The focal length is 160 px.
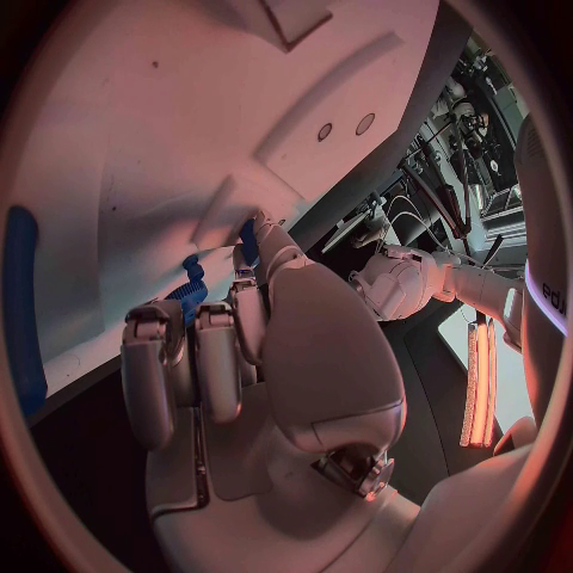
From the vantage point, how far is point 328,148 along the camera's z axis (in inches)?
4.11

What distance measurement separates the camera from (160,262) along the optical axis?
93 mm

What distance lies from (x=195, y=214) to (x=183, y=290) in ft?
0.269

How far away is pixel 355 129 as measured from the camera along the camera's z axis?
98mm

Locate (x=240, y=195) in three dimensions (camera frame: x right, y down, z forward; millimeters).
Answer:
(-27, -48, 96)

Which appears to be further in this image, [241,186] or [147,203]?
[241,186]

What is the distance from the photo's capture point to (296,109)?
65mm

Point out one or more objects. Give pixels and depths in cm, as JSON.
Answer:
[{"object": "gear", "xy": [188, 293], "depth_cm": 14.5}]

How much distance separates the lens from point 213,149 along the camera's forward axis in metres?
0.061

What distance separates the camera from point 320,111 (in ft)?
0.225

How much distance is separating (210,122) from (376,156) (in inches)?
11.20

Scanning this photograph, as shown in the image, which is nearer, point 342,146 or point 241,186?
point 241,186

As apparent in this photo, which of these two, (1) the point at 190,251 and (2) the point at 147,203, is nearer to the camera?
(2) the point at 147,203

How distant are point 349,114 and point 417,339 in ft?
8.565

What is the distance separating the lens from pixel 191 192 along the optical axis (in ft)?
0.235

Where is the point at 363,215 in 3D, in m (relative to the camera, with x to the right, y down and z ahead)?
(0.751, -0.525, 1.318)

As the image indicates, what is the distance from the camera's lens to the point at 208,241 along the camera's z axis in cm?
10.8

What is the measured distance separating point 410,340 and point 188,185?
271.2 cm
